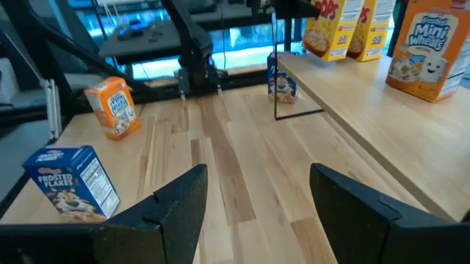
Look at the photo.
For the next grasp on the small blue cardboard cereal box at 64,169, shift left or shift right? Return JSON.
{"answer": "left"}
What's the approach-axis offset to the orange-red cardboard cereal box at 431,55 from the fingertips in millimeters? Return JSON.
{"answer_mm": 207}
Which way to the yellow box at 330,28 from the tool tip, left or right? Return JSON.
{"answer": "right"}
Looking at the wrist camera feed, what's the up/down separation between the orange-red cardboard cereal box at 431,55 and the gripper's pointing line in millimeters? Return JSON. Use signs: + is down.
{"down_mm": -43}
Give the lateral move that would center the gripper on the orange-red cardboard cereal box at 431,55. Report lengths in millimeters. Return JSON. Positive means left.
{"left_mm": -223}
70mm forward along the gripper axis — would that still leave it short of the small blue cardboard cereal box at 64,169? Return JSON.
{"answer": true}
